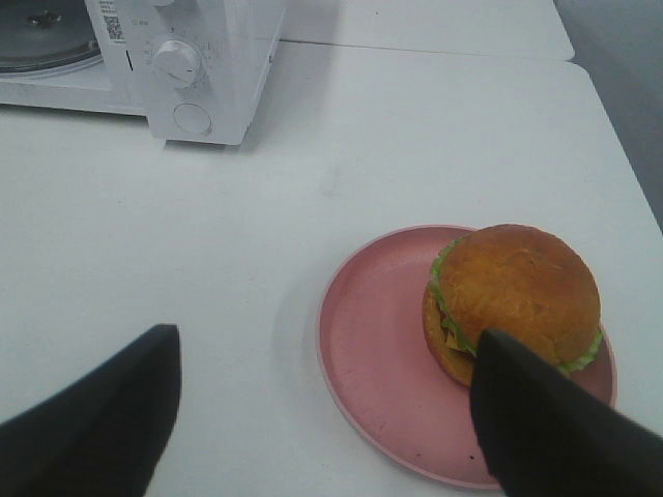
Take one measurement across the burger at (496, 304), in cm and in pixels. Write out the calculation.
True size ~ 12.4 cm
Edge pixels: (422, 312), (599, 294)
Apparent size = sqrt((599 - 422)**2 + (312 - 294)**2) = 178 px
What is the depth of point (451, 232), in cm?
44.6
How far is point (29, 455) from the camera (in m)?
0.071
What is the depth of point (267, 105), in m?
0.587
